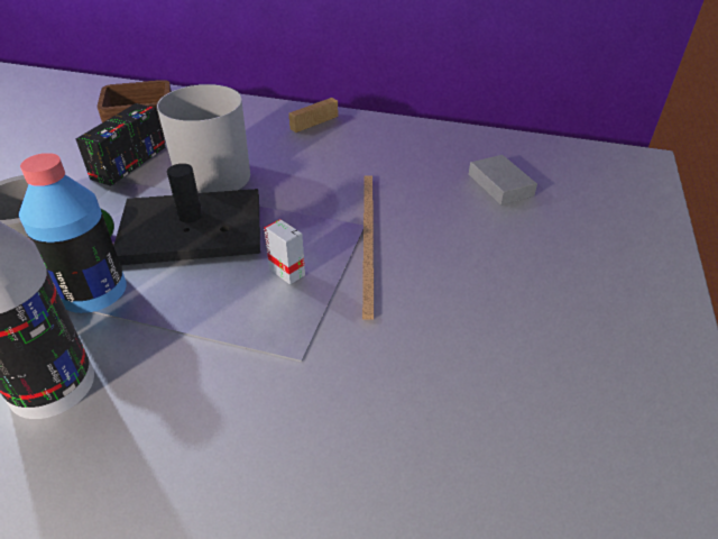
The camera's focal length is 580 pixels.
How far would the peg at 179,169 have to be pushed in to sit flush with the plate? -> Approx. 6 centimetres
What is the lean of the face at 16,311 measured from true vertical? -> Approx. 0°
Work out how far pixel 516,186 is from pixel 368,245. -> Approx. 20 centimetres
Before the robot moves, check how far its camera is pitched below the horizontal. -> Approx. 41°
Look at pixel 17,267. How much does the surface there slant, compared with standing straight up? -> Approx. 28°
